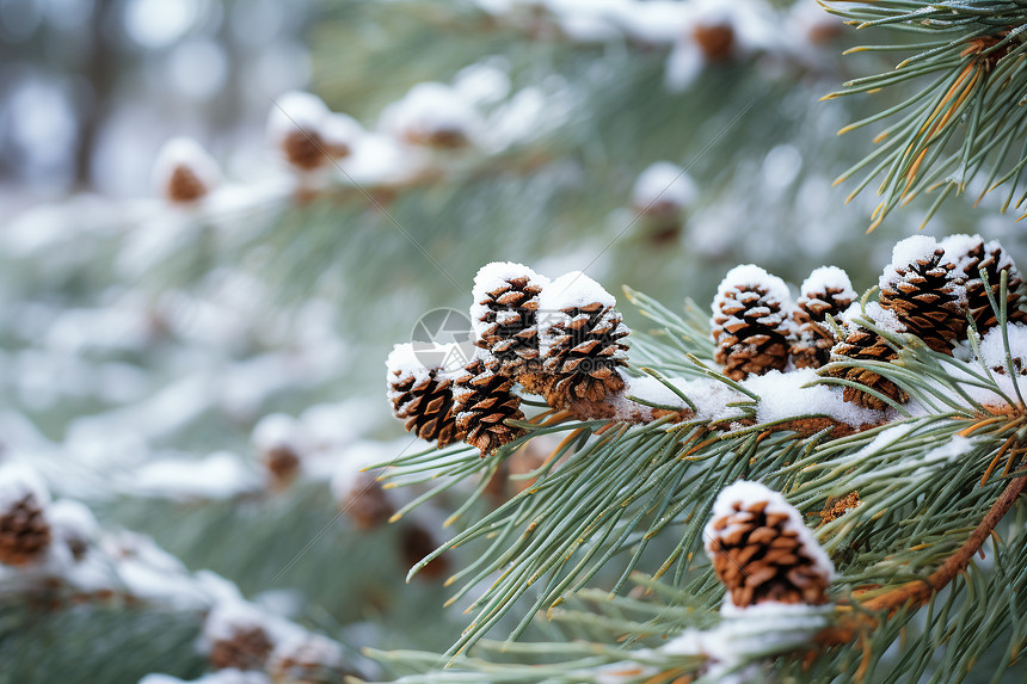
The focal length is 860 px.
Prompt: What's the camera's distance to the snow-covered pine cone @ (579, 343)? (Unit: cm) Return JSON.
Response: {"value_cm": 34}

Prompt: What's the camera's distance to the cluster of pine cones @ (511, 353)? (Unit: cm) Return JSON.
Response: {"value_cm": 35}

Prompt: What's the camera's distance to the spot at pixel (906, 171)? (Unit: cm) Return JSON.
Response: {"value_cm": 36}

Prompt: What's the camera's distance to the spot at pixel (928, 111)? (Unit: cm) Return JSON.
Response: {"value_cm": 36}

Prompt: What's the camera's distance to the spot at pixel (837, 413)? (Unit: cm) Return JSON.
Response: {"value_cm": 35}

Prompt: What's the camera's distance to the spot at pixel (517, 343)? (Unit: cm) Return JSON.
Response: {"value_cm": 34}

